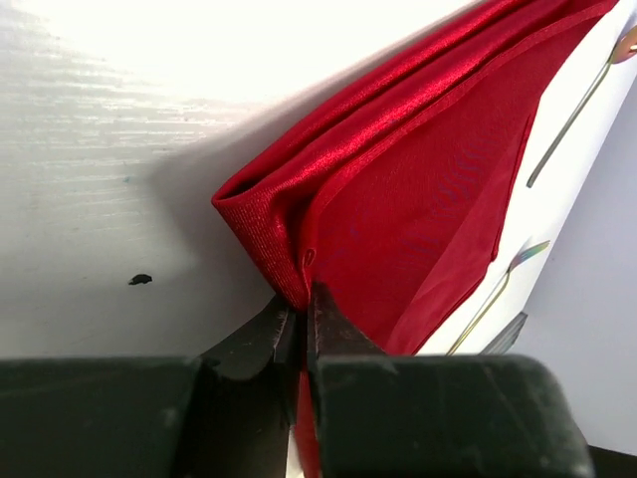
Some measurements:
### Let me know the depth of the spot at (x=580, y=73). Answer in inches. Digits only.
12.4

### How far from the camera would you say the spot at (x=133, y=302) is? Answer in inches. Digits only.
4.1

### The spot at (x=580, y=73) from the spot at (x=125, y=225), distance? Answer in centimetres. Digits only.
36.6

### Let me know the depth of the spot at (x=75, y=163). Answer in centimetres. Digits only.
8.0

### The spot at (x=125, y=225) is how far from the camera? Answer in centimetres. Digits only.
9.4

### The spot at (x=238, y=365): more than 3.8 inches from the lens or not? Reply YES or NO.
NO

